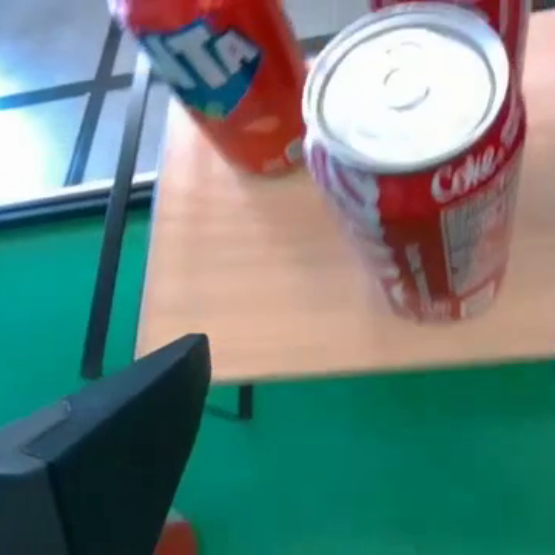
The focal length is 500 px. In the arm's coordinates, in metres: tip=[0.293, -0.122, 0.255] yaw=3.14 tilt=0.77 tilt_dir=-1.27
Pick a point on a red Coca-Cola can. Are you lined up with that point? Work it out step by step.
Red Coca-Cola can: pixel (421, 170)
Going straight down, the gripper lands at: (474, 440)
Gap right in the picture ≈ 0.006 m, after correcting for the viewing angle (in raw pixels, the point is left of the landing spot)
Gap up in the picture ≈ 0.053 m
Picture right, in the arm's axes = (cos(yaw), sin(yaw)) = (cos(3.14), sin(3.14)) = (-1.000, 0.002)
Picture up, in the arm's axes = (-sin(yaw), cos(yaw)) = (-0.002, -1.000)
Move = gap right × picture right + gap up × picture up = 0.006 × (-1.000, 0.002) + 0.053 × (-0.002, -1.000) = (-0.006, -0.053) m
Target = tip + move = (0.293, -0.122) + (-0.006, -0.053) = (0.287, -0.175) m
Distance to move = √((-0.006)² + (-0.053)²) = 0.053 m
Lined up (within 0.02 m)? 0.053 ≥ 0.02, so no
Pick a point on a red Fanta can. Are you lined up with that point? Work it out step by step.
Red Fanta can: pixel (213, 77)
Going straight down, the gripper lands at: (474, 440)
Gap right in the picture ≈ -0.081 m
Gap up in the picture ≈ 0.132 m
Picture right, in the arm's axes = (cos(yaw), sin(yaw)) = (cos(3.14), sin(3.14)) = (-1.000, 0.002)
Picture up, in the arm's axes = (-sin(yaw), cos(yaw)) = (-0.002, -1.000)
Move = gap right × picture right + gap up × picture up = -0.081 × (-1.000, 0.002) + 0.132 × (-0.002, -1.000) = (0.081, -0.132) m
Target = tip + move = (0.293, -0.122) + (0.081, -0.132) = (0.374, -0.254) m
Distance to move = √(0.081² + (-0.132)²) = 0.155 m
Lined up (within 0.02 m)? 0.155 ≥ 0.02, so no
